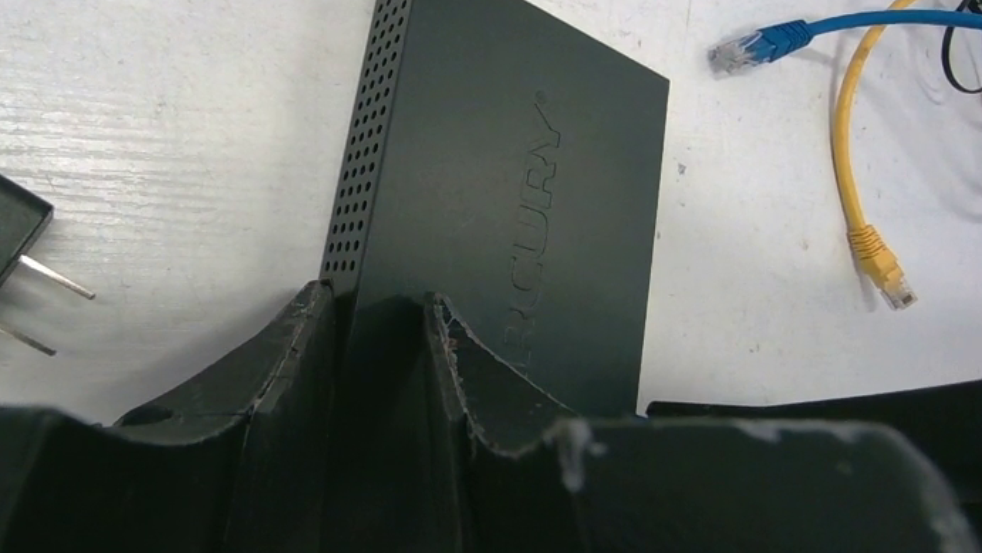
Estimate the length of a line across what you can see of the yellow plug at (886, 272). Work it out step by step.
Real size ≈ 4.5 cm
Edges: (853, 230), (910, 304)
Size in the image = √((910 - 853)² + (304 - 230)²) = 93 px
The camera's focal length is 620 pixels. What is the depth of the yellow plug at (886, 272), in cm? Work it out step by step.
Depth = focal length × real size / size in the image = 620 × 4.5 / 93 = 30.0 cm
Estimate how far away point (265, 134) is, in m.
0.16
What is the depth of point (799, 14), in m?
0.30
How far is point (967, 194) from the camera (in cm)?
38.4
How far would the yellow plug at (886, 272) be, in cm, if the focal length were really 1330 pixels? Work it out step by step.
Depth = focal length × real size / size in the image = 1330 × 4.5 / 93 = 64.4 cm
